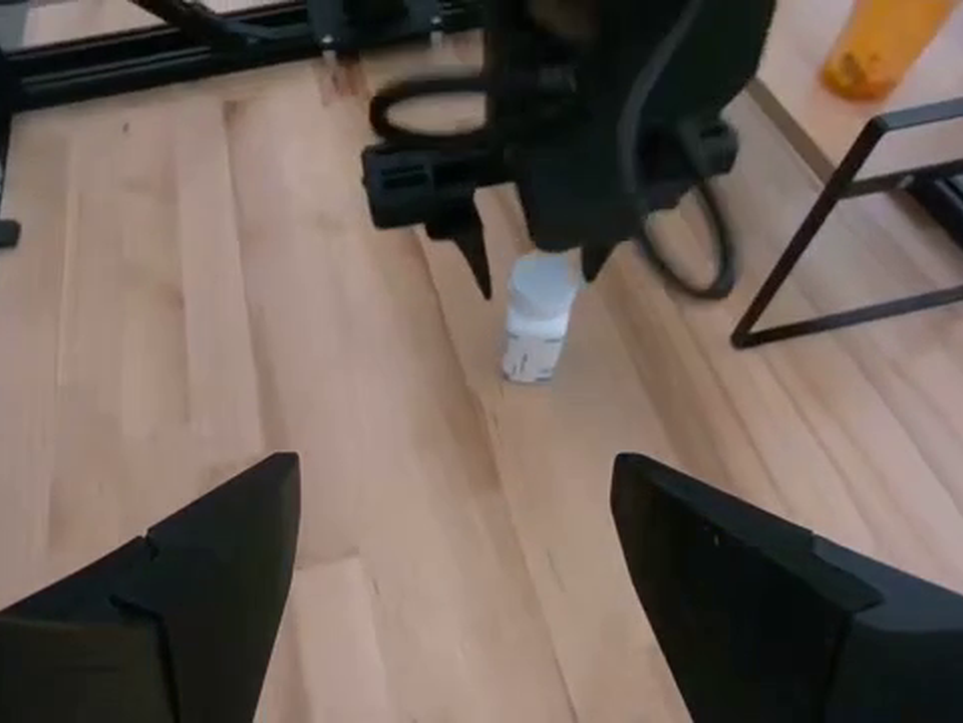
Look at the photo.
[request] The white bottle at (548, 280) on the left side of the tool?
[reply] nope
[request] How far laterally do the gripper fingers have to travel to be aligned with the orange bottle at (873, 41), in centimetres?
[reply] right by 22.7 centimetres
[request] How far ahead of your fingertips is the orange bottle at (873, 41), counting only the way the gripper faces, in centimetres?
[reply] roughly 26.8 centimetres
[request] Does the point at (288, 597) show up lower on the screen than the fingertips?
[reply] yep
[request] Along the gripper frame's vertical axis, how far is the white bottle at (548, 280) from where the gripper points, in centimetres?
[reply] down by 3.0 centimetres
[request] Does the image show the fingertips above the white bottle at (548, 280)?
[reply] nope
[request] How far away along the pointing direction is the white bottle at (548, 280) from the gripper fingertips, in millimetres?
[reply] roughly 273 millimetres
